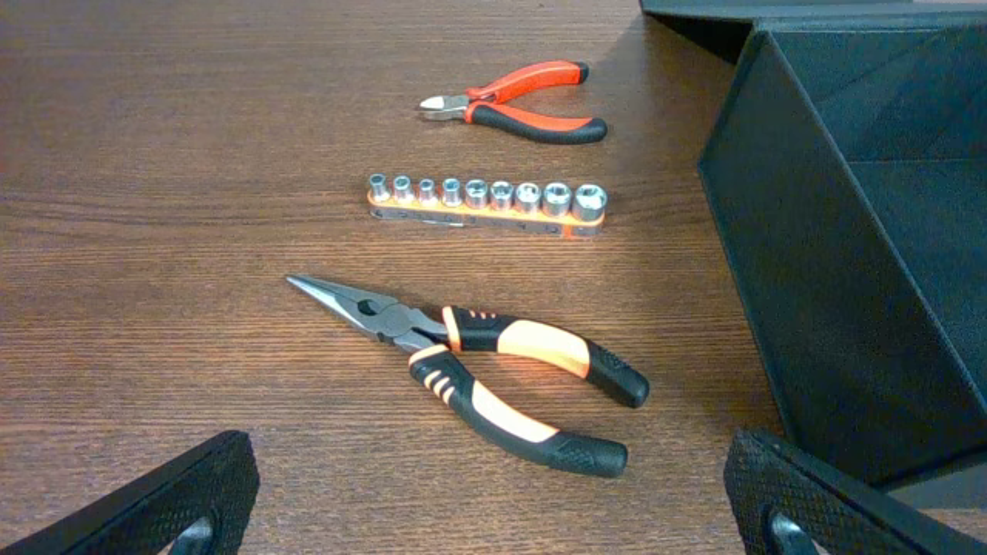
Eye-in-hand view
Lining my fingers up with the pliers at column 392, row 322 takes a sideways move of 4.4 cm left.
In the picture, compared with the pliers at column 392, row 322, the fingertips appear lower.
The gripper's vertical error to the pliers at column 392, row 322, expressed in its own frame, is 4.0 cm down.
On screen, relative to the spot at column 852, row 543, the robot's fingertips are higher.
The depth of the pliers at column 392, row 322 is 21.6 cm.
